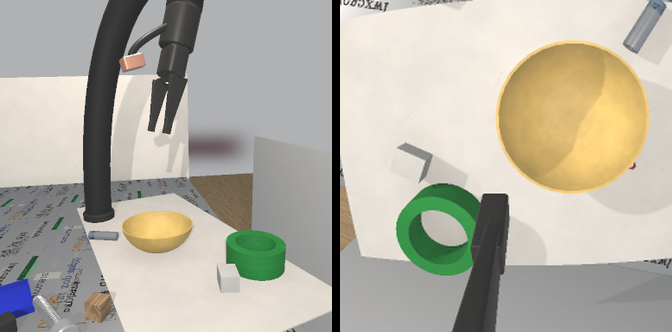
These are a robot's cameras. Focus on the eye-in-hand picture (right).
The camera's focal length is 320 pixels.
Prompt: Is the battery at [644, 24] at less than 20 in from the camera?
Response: yes

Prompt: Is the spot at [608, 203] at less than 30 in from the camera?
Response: yes

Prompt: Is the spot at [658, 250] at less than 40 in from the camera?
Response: yes

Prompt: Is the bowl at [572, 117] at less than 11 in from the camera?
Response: no

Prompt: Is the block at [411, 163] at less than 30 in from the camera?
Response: yes

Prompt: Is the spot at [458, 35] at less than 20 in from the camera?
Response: yes

